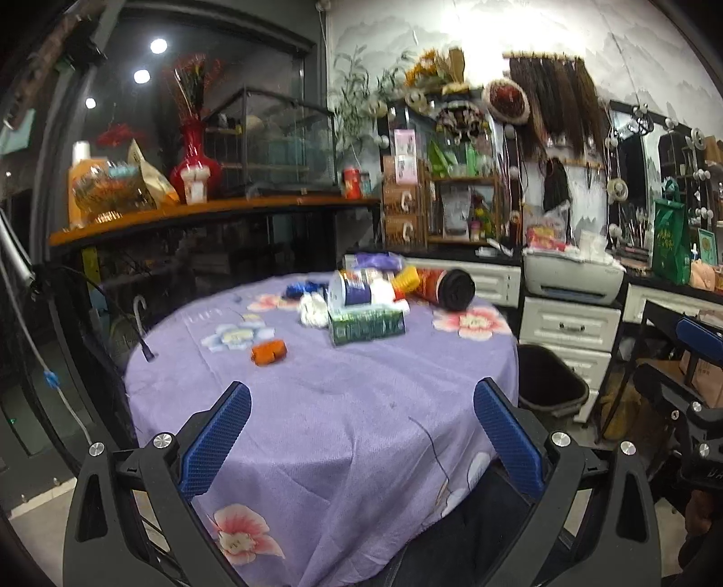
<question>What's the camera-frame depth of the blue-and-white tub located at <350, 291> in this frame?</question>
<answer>46.5 centimeters</answer>
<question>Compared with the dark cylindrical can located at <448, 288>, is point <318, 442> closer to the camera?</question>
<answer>yes</answer>
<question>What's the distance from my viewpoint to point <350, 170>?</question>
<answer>129.6 centimeters</answer>
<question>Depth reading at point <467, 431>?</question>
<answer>25.8 centimeters</answer>
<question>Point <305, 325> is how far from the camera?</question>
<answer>50.5 centimeters</answer>
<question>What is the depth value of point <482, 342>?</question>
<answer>39.8 centimeters</answer>
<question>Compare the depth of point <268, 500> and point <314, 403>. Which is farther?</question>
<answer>point <314, 403></answer>
